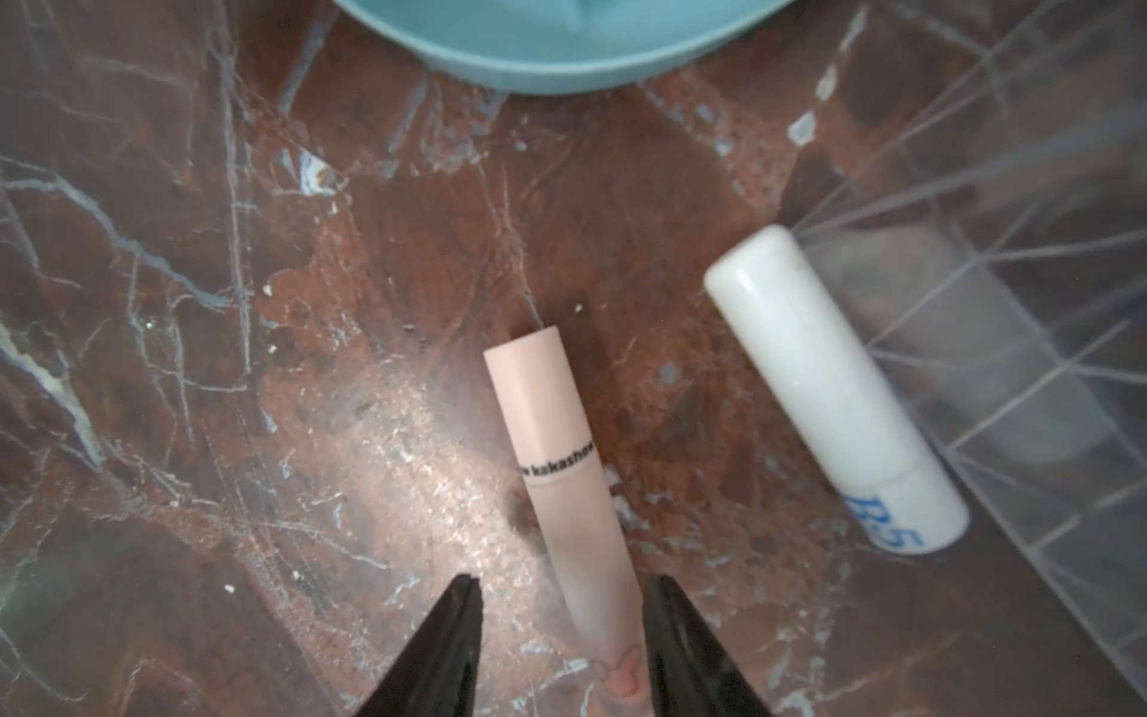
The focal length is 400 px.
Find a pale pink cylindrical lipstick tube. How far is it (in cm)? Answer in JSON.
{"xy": [527, 364], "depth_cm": 9.0}
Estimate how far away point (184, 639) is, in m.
0.14
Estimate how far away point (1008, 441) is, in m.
0.09
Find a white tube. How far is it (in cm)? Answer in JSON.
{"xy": [782, 315], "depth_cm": 7.9}
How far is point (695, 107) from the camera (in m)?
0.09
